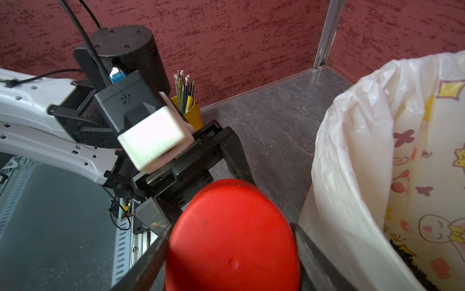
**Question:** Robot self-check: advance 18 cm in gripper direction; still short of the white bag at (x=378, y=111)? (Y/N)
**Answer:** N

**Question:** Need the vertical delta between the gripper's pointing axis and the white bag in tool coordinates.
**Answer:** up by 4.2 cm

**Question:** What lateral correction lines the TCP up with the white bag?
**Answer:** right by 14.3 cm

